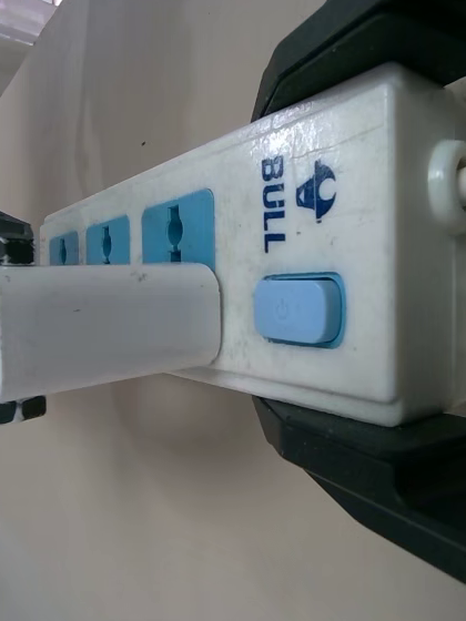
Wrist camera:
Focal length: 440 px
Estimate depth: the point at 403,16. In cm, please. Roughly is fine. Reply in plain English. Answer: Approximately 6 centimeters.
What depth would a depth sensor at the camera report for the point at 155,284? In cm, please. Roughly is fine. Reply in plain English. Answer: Somewhere near 8 centimeters.
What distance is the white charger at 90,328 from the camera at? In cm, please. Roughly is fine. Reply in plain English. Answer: The white charger at 90,328 sits about 7 centimeters away.
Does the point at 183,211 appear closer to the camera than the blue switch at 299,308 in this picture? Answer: no
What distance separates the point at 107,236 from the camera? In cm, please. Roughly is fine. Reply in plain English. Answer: Its depth is about 14 centimeters.
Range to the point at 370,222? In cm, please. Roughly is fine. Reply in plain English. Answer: 7 centimeters.
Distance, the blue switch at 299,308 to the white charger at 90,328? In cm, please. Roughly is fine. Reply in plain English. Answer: Somewhere around 4 centimeters.
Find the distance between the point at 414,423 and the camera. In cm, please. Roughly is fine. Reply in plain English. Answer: About 7 centimeters.
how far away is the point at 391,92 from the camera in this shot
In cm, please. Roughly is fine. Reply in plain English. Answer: 6 centimeters from the camera.
